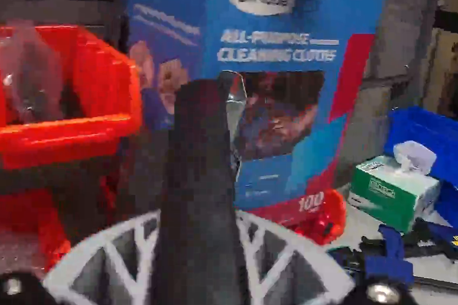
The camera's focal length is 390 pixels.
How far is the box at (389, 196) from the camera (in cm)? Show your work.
Actual span ~ 9.4 cm
Edges: (378, 219), (402, 171)
Span in pixels = sqrt((402 - 378)**2 + (219 - 171)**2) = 54 px
Distance from the camera = focal length * actual span / span in pixels = 390 * 9.4 / 54 = 67.9 cm
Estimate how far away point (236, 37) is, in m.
0.260
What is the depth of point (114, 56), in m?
0.301
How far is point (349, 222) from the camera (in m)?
0.656
